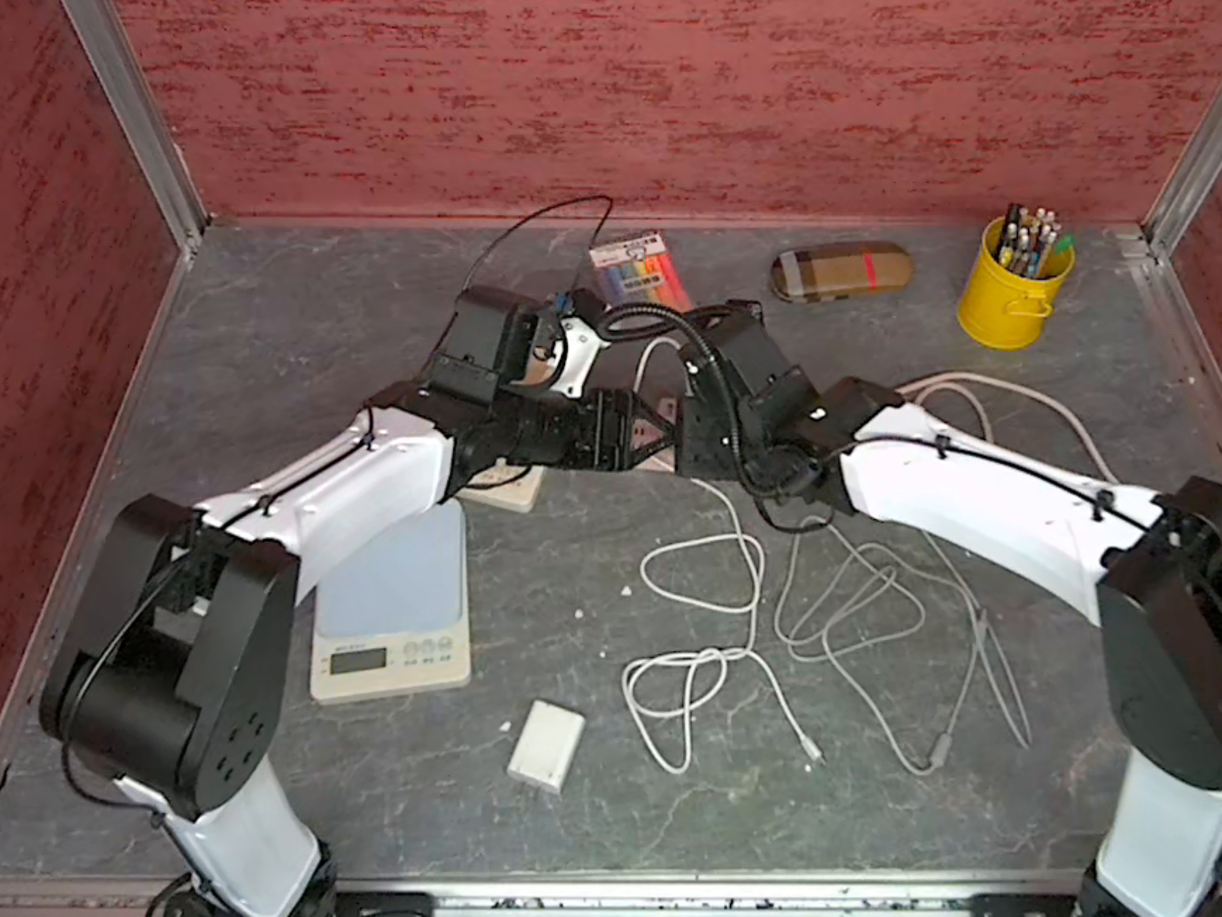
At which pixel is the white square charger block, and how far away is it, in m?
(543, 754), 0.825 m
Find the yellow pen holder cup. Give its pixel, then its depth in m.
(1017, 267), 1.022 m
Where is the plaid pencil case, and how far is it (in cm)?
(861, 269), 114.5 cm
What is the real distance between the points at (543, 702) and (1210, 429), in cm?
76.8
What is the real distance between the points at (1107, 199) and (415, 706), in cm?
97.7
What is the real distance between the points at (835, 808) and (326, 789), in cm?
41.4
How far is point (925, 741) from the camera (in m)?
0.855
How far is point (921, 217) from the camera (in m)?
1.268
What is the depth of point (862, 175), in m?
1.196
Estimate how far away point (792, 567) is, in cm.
94.2
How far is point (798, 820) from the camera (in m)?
0.818
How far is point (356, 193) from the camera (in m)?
1.239
